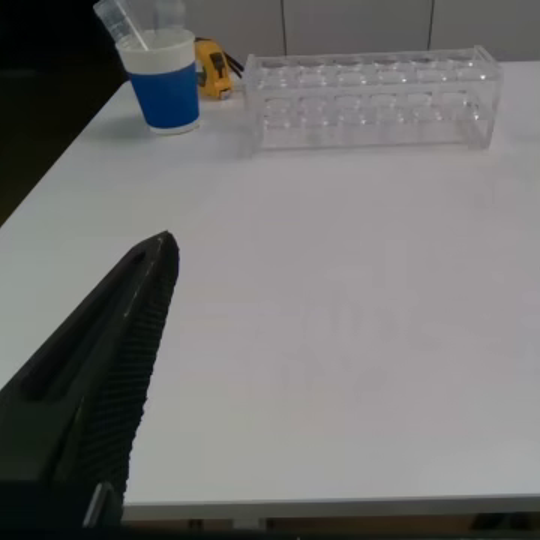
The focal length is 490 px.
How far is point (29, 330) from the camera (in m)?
0.312
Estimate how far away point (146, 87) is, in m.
0.488
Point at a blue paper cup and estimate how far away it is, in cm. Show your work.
Pixel: (159, 66)
Edges: (135, 92), (193, 73)
Span in the image = √((193 - 135)² + (92 - 73)²) = 61 px
Actual span ≈ 6.3 cm
Depth = focal length · actual span / span in the image = 490 · 6.3 / 61 = 50.6 cm
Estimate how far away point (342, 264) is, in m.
0.349
